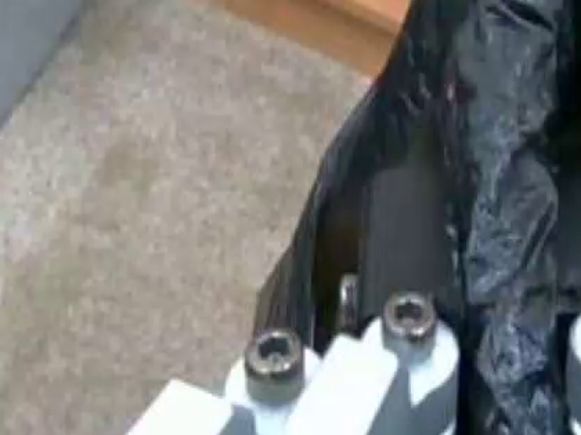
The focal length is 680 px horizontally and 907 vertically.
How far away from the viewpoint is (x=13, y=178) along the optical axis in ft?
1.886

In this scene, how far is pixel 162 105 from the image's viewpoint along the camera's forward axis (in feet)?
2.148

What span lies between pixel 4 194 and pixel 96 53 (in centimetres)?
15.7

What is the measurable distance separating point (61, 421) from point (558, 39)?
42.3 cm

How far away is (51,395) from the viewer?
47.7 cm

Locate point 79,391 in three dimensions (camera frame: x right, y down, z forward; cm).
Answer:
(-13.4, 8.4, 48.1)

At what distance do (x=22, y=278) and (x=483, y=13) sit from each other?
1.557ft

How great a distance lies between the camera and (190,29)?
28.61 inches

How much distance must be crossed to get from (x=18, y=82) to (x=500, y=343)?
0.590 metres

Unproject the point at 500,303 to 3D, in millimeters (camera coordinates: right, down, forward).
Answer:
(28, 9, 88)

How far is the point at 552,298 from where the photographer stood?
8.8 centimetres

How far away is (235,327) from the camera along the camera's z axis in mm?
527

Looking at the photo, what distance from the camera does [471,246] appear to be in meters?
0.093

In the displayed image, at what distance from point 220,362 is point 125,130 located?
0.202 m

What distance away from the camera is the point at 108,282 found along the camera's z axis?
53.3cm

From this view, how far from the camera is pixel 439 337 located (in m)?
0.087

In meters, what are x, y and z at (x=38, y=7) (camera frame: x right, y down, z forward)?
(-0.209, -0.134, 0.609)

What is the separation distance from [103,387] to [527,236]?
16.87 inches
